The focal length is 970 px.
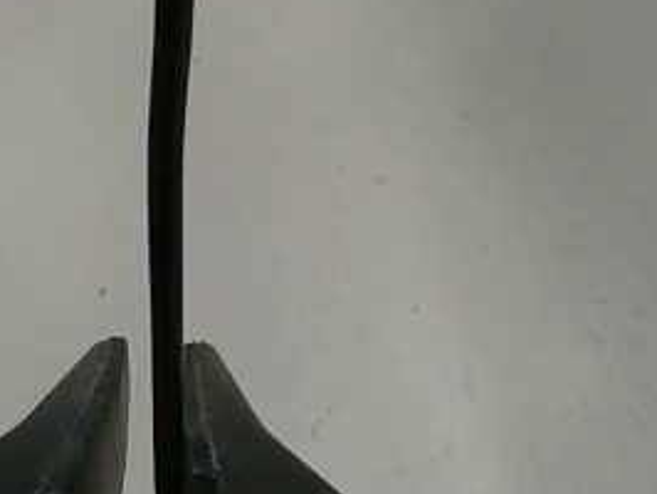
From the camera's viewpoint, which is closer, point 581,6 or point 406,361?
point 406,361

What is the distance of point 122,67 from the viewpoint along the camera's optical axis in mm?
509

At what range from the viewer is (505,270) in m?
0.355

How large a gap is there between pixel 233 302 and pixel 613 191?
0.482ft

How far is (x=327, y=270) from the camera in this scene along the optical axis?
381 mm

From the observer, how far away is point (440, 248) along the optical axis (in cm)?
37.0

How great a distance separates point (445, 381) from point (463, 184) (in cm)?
8.7

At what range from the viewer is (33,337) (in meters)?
0.409

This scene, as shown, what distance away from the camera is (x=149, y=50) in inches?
20.05

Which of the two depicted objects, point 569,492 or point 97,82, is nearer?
point 569,492

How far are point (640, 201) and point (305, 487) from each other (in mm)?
290

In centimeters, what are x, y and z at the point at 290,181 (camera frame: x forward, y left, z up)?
(41.8, 1.7, 2.8)

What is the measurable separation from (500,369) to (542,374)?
0.045 ft

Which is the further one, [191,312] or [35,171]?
[35,171]

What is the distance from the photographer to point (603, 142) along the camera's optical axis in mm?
377

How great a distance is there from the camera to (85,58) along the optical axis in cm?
53.0

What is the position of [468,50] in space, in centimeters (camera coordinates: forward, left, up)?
(43.2, -5.9, 8.5)

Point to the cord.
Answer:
(174, 23)
